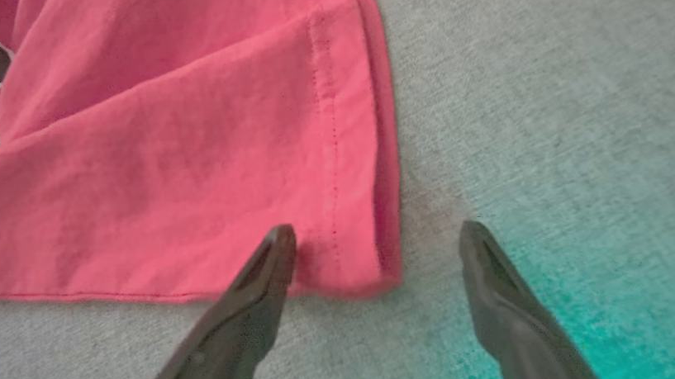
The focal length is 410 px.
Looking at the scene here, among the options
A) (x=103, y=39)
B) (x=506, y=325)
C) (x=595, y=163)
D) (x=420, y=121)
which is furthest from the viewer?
(x=103, y=39)

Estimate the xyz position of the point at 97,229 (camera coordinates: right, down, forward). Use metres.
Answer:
(-0.079, 0.013, 0.140)

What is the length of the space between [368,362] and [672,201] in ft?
0.264

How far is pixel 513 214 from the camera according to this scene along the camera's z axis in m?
0.098

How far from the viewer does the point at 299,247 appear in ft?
0.372

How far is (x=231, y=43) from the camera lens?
152 millimetres

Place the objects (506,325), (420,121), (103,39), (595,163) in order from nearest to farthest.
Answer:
(506,325) → (595,163) → (420,121) → (103,39)

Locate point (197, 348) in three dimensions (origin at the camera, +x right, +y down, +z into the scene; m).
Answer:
(-0.025, 0.028, 0.073)

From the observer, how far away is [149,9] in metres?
0.157

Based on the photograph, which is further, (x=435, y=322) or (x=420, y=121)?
(x=420, y=121)

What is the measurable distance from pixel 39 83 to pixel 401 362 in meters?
0.170

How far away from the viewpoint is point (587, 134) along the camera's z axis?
0.098 metres

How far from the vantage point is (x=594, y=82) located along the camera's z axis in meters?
0.102

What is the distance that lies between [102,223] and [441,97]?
0.116 metres

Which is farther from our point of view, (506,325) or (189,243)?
(189,243)

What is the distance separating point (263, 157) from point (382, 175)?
0.039m

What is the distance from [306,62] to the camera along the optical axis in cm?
13.1

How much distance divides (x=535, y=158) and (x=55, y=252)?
15.3cm

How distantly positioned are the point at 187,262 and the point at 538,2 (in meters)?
0.132

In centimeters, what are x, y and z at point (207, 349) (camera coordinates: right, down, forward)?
(-2.3, 2.8, 7.3)

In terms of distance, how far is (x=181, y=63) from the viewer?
0.157 metres

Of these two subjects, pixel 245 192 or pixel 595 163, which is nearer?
pixel 595 163

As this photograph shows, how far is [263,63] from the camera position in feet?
0.437
